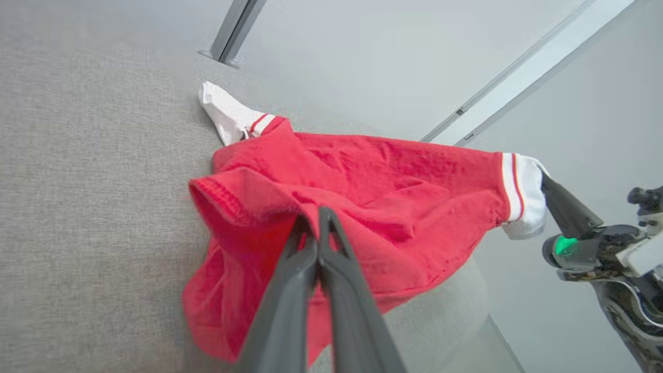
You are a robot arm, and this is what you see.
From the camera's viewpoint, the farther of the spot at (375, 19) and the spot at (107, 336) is the spot at (375, 19).
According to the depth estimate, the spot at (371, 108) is 1083 mm from the camera.
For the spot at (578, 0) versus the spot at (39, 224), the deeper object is the spot at (578, 0).
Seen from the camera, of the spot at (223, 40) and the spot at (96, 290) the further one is the spot at (223, 40).
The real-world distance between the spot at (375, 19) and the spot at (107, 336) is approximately 850 mm.
